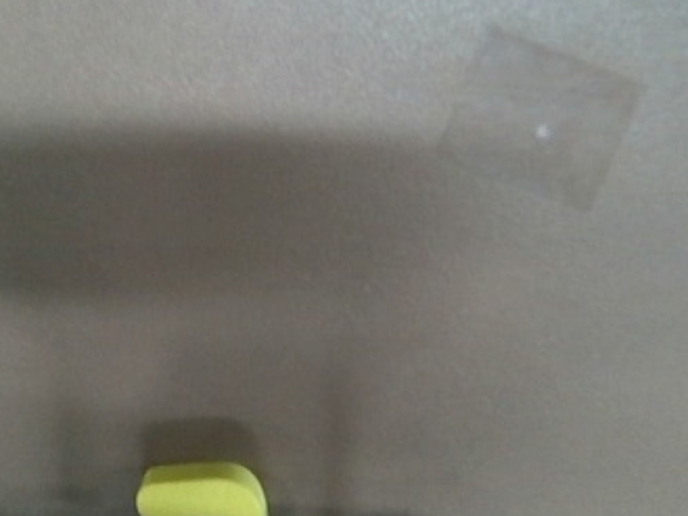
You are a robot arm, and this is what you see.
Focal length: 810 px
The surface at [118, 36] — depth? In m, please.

~0.141 m

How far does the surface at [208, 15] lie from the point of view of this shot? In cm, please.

~14.2 cm

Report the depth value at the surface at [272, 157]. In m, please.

~0.148 m

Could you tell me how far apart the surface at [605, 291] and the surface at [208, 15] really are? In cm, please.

~8.9 cm

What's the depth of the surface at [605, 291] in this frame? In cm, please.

~15.7 cm

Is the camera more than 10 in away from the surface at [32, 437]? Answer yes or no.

No

